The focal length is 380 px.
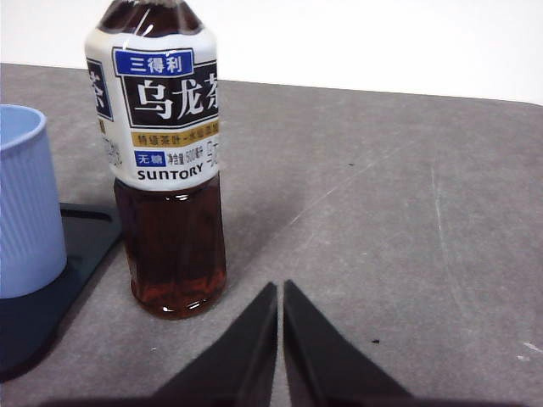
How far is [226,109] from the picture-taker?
566 millimetres

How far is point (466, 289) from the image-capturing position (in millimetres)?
287

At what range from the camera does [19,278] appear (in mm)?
245

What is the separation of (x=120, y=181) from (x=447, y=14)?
61.7cm

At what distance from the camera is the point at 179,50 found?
0.165 m

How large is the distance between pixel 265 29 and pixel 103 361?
0.570 metres

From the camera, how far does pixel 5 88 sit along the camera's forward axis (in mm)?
583

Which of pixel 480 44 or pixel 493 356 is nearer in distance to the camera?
pixel 493 356

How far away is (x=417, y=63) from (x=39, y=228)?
24.56 inches

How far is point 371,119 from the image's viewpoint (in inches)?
22.42

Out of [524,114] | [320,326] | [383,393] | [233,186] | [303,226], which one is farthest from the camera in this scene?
[524,114]

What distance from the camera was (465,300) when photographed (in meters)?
0.278

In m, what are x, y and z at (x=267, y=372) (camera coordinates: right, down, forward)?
(-0.003, 0.044, 0.100)

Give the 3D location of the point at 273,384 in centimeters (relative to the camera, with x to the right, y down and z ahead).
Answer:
(-0.3, 10.3, 21.6)

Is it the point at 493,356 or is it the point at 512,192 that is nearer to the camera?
the point at 493,356

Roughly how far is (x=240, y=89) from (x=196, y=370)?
24.34 inches

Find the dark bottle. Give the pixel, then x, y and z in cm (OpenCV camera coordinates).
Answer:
[165,162], at (-5.4, -1.9, 18.5)

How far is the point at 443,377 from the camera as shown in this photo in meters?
0.225
